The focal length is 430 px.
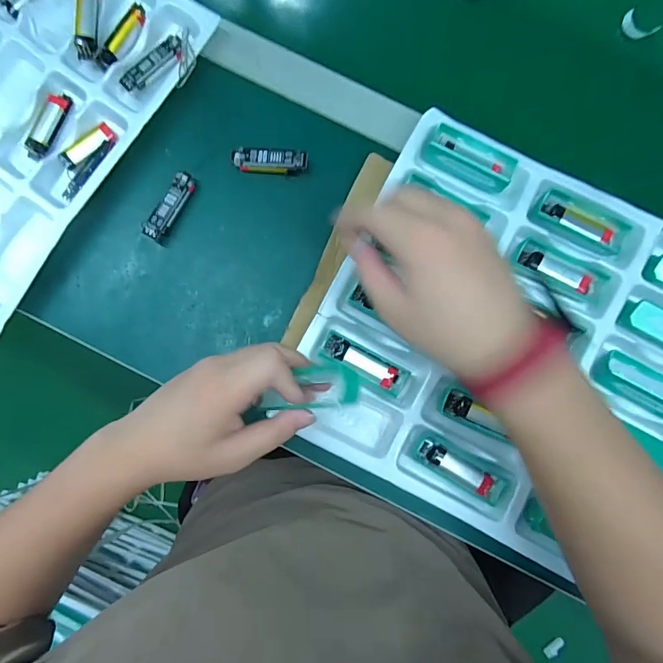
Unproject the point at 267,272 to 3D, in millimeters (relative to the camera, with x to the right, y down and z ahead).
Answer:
(-62, -55, 405)

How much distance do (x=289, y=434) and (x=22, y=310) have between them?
28.7 cm

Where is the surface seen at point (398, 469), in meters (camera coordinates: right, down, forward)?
(0.056, 0.121, 0.368)

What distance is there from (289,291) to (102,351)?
188 millimetres

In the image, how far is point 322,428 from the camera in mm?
377

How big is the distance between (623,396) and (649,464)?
0.433ft

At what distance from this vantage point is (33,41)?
0.409 meters

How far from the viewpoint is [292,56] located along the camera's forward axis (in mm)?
431

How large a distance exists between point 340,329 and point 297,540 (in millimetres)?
176

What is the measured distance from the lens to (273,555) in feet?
0.941

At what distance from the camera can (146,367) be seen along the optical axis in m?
0.393

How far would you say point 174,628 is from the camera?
22.1 cm

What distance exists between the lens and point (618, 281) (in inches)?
15.60

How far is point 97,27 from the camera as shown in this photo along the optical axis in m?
0.402

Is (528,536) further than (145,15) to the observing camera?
No

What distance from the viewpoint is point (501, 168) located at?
0.408m

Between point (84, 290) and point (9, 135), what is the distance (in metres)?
0.159

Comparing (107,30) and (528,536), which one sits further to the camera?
(107,30)

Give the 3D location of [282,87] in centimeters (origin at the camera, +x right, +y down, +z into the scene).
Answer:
(-5.0, -23.7, 43.3)

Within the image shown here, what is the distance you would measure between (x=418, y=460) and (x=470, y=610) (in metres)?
0.116
